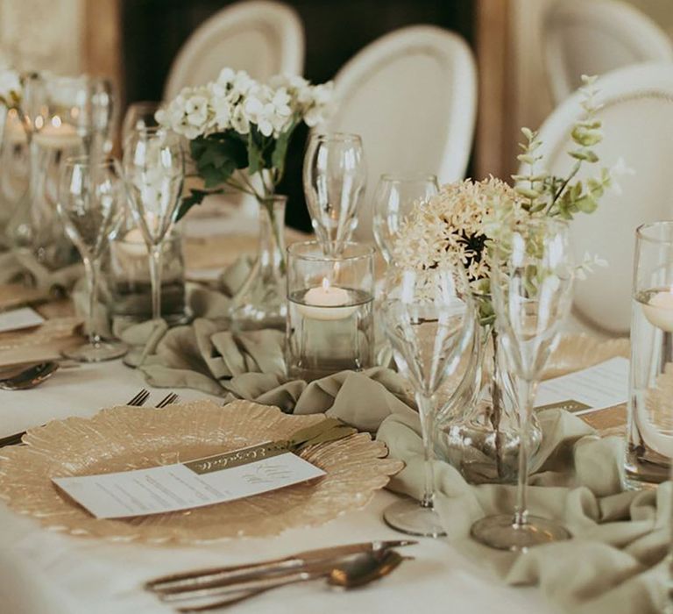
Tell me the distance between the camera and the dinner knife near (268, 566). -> Estimated at 1144 millimeters.
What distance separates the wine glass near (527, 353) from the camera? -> Close to 1176 millimeters.
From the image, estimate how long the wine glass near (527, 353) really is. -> Looks like 221 millimeters.
